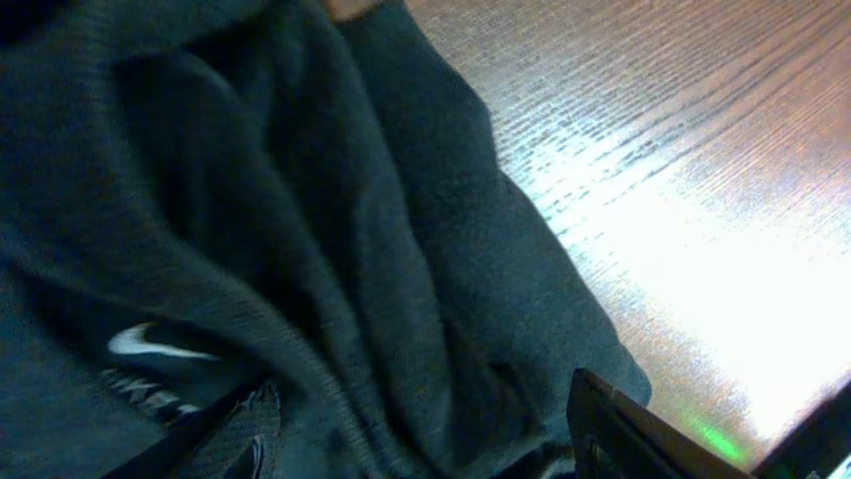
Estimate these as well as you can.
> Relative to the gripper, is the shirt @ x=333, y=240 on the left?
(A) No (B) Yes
(B) Yes
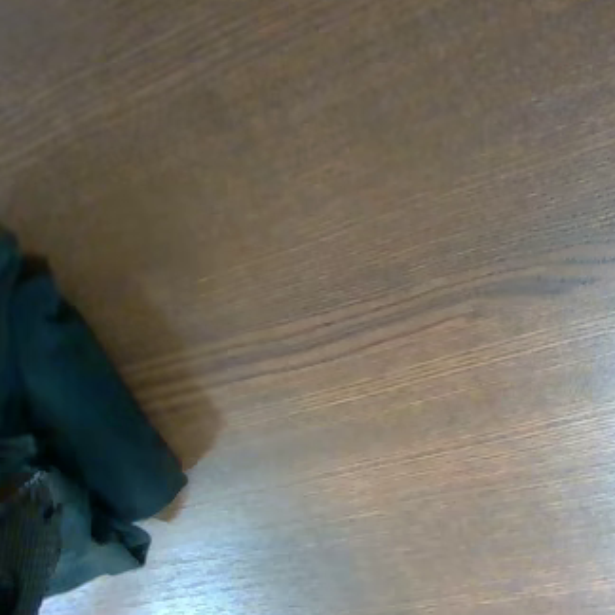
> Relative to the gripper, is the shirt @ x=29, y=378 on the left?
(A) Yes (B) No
(A) Yes
